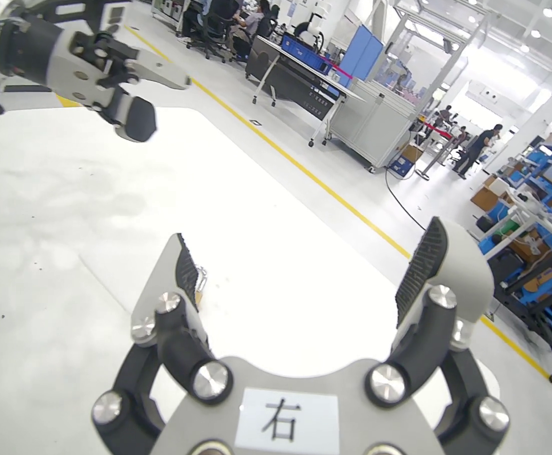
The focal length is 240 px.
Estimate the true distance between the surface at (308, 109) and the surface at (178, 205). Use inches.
122.6
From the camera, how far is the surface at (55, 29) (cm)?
19.6
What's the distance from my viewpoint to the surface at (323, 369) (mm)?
315
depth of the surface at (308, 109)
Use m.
3.069
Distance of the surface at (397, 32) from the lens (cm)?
246.1
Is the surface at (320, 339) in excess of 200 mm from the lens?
yes
